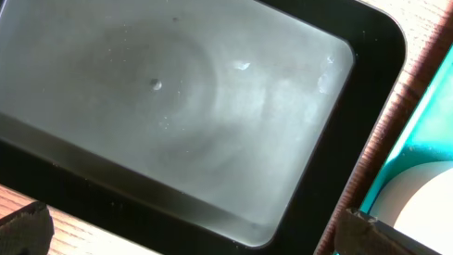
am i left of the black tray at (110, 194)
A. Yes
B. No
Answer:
B.
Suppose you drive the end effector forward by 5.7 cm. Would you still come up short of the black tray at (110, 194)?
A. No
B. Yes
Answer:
B.
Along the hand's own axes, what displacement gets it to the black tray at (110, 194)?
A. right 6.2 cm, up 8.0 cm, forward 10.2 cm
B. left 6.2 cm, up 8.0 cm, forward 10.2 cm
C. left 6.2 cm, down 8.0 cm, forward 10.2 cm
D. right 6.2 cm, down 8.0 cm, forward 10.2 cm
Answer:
C.
